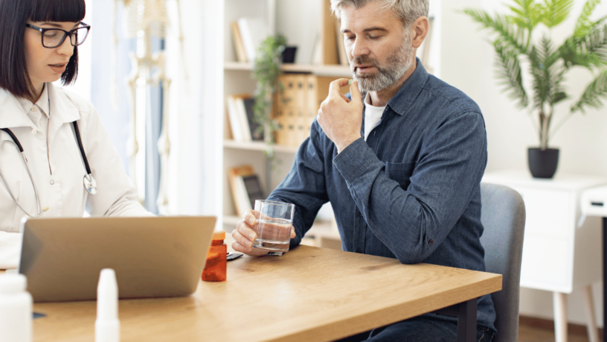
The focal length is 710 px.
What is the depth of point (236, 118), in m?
4.219
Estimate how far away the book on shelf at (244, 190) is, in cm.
428.9
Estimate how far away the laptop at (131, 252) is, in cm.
117.6
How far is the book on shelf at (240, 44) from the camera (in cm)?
420.3
